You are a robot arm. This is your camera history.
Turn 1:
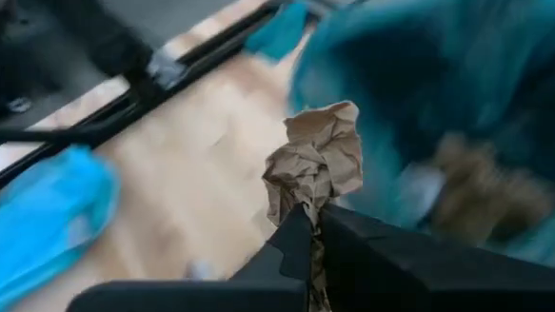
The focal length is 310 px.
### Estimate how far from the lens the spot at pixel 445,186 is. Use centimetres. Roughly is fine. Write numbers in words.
Twenty-seven centimetres.

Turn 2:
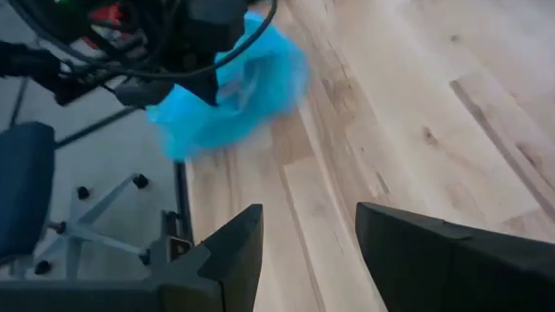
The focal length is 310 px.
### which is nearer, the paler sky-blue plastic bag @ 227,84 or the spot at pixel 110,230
The paler sky-blue plastic bag @ 227,84.

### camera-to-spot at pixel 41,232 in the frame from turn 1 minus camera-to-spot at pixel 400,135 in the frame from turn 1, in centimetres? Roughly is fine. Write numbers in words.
Sixteen centimetres.

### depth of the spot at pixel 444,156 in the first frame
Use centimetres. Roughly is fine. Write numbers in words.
Twenty-eight centimetres.

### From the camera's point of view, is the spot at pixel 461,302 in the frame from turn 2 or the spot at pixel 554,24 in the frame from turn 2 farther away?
The spot at pixel 554,24 in the frame from turn 2.

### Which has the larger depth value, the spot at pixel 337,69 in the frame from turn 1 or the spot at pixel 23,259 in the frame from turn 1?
The spot at pixel 23,259 in the frame from turn 1.

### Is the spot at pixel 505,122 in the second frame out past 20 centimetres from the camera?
Yes.

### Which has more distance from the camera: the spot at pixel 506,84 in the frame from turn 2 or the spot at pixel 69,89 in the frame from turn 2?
The spot at pixel 69,89 in the frame from turn 2.

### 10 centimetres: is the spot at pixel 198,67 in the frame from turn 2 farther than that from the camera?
Yes.

